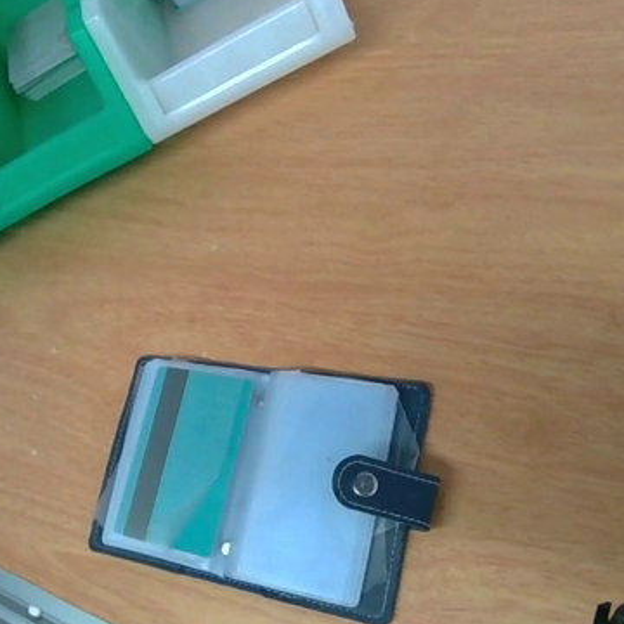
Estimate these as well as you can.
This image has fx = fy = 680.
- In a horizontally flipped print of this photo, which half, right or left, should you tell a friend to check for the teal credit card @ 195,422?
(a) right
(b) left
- a
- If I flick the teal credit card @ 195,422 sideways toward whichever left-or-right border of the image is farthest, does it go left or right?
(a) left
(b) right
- b
